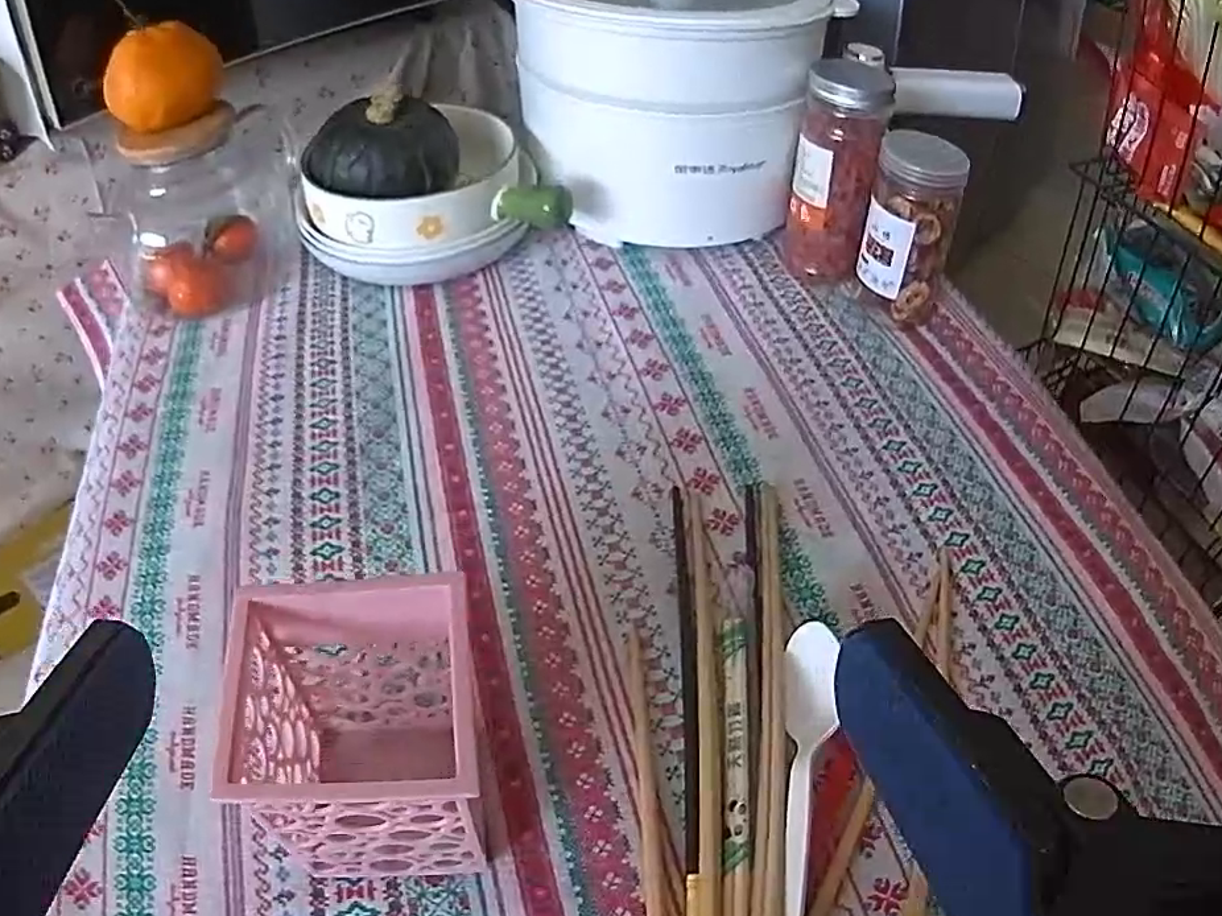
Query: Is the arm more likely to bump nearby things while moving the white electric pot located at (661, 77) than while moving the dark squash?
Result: yes
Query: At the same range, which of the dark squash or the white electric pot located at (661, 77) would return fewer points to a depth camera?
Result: the dark squash
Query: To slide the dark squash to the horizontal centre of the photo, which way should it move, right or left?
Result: right
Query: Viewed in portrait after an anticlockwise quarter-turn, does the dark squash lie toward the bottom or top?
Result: bottom
